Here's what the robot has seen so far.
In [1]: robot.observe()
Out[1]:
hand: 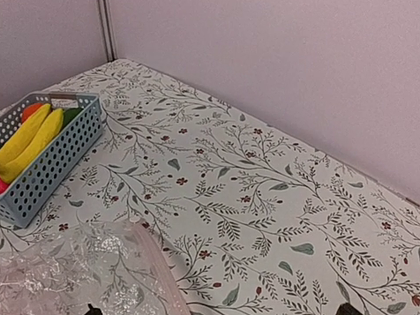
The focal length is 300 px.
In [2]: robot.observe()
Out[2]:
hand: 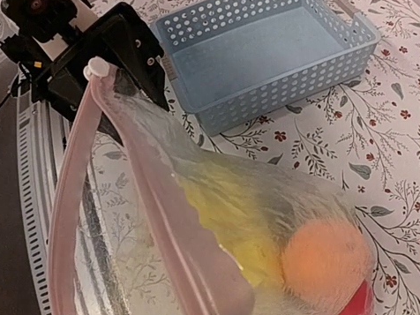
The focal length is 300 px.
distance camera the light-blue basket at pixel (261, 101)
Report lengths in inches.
~15.1 in.
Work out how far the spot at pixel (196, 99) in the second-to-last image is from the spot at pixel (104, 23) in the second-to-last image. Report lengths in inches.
~19.6 in.
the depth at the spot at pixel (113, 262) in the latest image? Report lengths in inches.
~14.9 in.
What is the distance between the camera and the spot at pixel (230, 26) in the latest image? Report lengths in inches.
~19.8 in.
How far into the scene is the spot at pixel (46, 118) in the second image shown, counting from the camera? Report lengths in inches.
~20.4 in.
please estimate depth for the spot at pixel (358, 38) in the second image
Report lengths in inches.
~15.4 in.
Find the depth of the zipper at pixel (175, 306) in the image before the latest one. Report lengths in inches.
~12.4 in.
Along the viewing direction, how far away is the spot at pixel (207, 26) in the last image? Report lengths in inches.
~19.3 in.
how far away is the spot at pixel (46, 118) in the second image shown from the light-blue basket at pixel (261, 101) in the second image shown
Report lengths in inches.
~15.9 in.
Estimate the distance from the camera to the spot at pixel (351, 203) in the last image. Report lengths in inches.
~13.8 in.
